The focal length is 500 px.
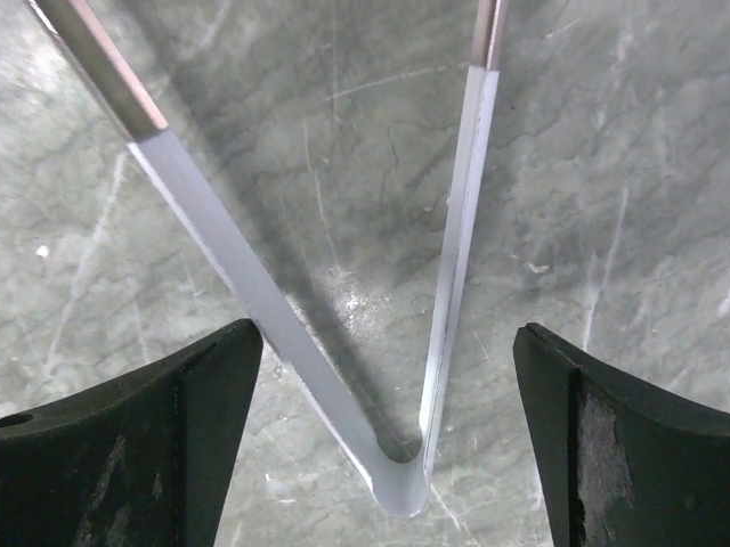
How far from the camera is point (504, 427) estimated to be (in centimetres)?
18.2

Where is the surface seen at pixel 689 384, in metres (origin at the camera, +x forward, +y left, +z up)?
(0.167, -0.116, -0.040)

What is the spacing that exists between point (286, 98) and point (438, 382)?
106mm

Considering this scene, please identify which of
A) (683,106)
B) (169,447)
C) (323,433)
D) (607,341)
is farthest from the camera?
(323,433)

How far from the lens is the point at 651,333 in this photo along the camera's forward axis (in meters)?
0.16

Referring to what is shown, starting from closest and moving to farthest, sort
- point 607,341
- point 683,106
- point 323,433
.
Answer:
point 683,106 < point 607,341 < point 323,433

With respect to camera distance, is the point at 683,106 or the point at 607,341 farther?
the point at 607,341

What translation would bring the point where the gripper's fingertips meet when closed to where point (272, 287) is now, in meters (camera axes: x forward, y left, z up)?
(0.013, 0.036, 0.013)

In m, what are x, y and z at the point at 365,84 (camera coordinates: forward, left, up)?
(0.138, 0.000, 0.053)

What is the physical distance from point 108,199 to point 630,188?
0.16 meters

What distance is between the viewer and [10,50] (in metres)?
0.14

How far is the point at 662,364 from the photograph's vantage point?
164mm

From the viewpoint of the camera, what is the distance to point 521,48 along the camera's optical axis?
130 millimetres

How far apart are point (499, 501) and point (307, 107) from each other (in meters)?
0.17

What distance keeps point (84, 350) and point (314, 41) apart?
135 mm

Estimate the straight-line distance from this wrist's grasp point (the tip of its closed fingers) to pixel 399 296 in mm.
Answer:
19

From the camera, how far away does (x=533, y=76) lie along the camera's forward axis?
0.13 meters

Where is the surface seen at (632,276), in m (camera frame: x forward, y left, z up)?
(0.152, -0.086, -0.001)

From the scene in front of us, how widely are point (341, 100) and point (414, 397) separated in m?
0.10

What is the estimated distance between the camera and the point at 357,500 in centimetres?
20.4

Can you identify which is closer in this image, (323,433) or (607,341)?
(607,341)

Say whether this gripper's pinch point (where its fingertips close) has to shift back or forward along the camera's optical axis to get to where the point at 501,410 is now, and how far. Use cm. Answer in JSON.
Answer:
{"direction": "forward", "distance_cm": 3.0}

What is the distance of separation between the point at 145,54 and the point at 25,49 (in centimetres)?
3.4

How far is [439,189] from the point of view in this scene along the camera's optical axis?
14.8cm

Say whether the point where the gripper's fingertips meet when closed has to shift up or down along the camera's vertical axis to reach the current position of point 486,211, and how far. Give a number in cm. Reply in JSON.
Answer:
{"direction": "up", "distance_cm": 3.7}

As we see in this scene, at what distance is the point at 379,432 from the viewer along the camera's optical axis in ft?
0.62

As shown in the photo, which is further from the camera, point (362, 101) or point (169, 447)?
point (362, 101)
